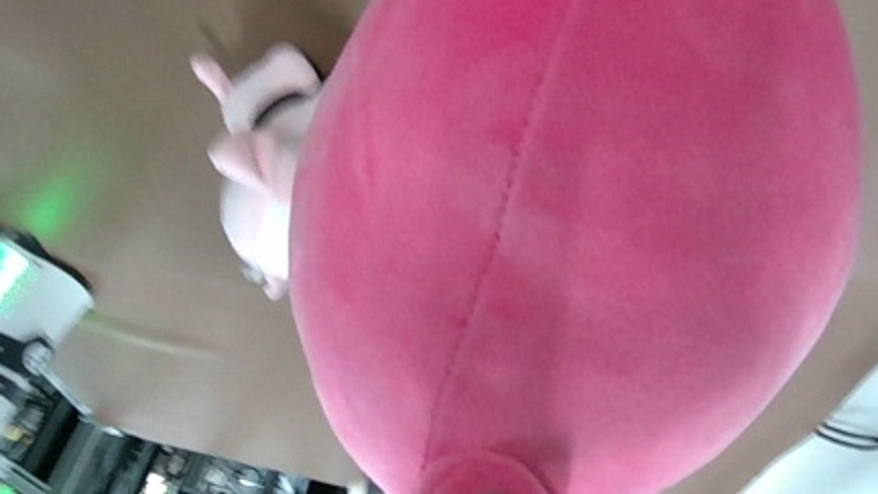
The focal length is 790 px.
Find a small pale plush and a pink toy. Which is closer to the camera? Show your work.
Small pale plush: pixel (271, 100), depth ≈ 58.7 cm
Pink toy: pixel (574, 222), depth ≈ 16.1 cm
Depths: 16.1 < 58.7
Closer: pink toy
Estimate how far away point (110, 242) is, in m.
0.933
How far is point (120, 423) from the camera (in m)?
1.602
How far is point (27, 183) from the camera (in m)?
0.857
